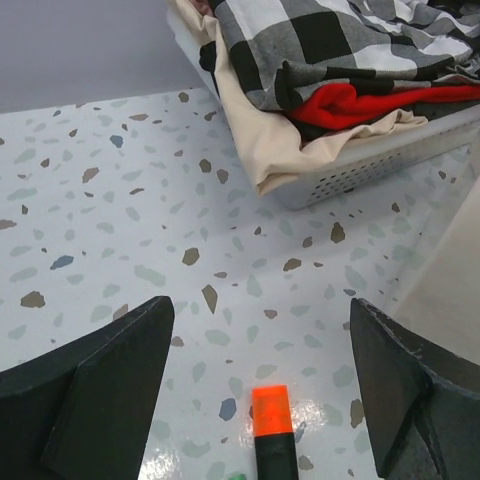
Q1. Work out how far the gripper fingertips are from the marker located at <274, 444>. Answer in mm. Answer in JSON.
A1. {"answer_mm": 155}

